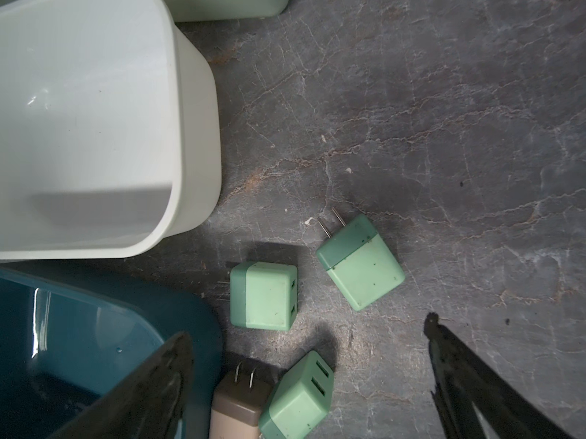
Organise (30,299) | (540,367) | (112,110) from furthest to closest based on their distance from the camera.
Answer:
(30,299) → (112,110) → (540,367)

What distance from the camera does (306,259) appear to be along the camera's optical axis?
0.19 meters

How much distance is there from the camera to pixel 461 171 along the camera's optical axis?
15.9 centimetres

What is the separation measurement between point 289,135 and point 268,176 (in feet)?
0.11

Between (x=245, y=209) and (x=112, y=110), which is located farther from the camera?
(x=112, y=110)

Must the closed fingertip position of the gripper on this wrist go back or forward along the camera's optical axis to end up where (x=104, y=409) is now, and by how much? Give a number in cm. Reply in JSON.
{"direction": "back", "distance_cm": 3.8}

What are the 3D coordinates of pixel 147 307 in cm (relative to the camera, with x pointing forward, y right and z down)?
(17.2, -9.7, 5.5)

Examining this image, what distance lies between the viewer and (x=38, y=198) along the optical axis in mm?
274

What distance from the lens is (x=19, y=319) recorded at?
0.903 feet

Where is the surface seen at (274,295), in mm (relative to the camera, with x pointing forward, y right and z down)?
(176, -12, 50)

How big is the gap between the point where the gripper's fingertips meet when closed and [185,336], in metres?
0.05

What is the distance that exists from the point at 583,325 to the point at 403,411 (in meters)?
0.13

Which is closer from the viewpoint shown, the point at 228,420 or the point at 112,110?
the point at 228,420

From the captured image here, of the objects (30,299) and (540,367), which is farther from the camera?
(30,299)

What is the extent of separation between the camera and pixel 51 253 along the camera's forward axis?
0.17 metres

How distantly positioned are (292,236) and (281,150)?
0.06 metres

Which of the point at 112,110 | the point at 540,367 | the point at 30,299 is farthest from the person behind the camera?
the point at 30,299

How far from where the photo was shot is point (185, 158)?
152 millimetres

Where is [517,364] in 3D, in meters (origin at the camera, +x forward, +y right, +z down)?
(0.155, 0.149, 0.090)

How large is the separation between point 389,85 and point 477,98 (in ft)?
0.19

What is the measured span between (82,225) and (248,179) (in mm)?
182

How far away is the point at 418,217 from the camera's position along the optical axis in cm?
16.9

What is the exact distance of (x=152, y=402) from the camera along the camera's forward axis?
77 mm

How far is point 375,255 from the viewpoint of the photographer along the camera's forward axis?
0.503 ft

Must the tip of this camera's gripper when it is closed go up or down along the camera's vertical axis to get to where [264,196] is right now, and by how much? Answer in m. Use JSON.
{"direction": "up", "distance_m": 0.067}

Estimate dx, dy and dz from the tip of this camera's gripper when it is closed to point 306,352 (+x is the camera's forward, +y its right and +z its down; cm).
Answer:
(10.2, 0.4, 5.0)

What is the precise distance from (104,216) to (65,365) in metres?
0.16
